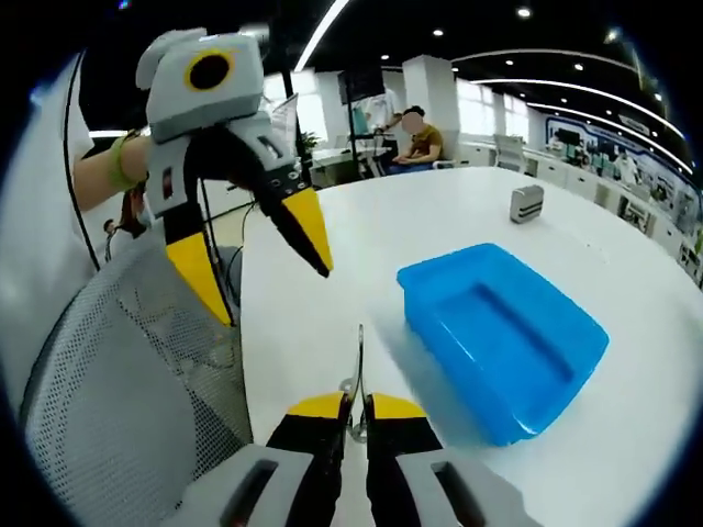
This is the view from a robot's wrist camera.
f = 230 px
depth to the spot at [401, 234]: 0.37 m
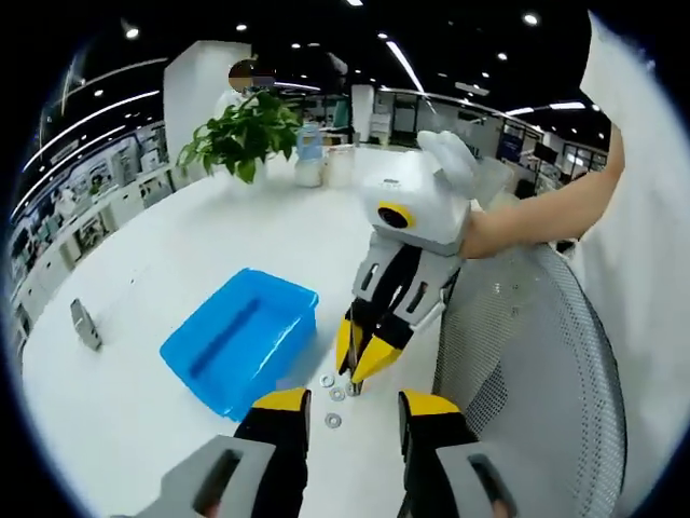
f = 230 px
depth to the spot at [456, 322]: 0.29 m
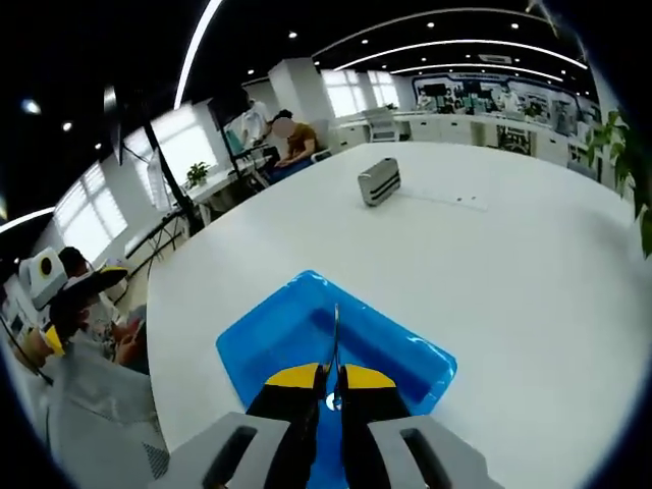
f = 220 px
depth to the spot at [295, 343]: 0.21 m
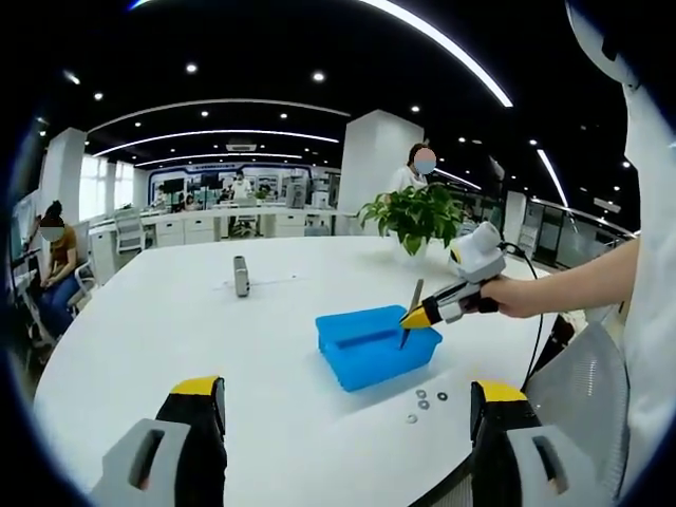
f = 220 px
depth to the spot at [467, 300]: 0.28 m
